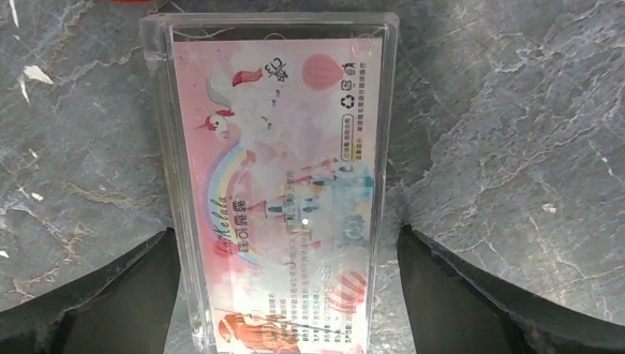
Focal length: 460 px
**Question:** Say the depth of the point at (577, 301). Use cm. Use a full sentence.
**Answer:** The point at (577, 301) sits 16.3 centimetres from the camera.

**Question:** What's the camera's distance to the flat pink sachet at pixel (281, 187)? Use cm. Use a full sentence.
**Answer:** Along the camera's viewing axis, the flat pink sachet at pixel (281, 187) is 12.7 centimetres out.

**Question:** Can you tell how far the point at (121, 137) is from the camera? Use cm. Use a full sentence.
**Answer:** Relative to the camera, the point at (121, 137) sits at a depth of 13.8 centimetres.

